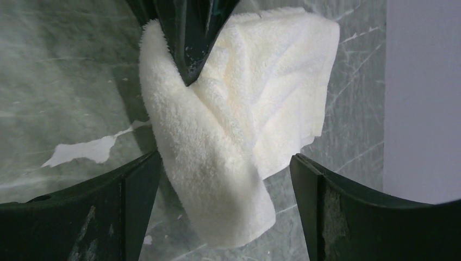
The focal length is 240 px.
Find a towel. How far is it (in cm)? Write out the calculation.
Position in the image: (258, 75)
Edges: (235, 14), (257, 236)
Size in pixels = √((257 - 235)² + (236 - 14)²) = 223 px
Real size ≈ 17.1 cm
Distance from the camera = focal length × real size / size in pixels = 240 × 17.1 / 223 = 18.4 cm
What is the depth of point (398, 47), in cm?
48.9
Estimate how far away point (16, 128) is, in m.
0.119
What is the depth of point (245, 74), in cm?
18.6
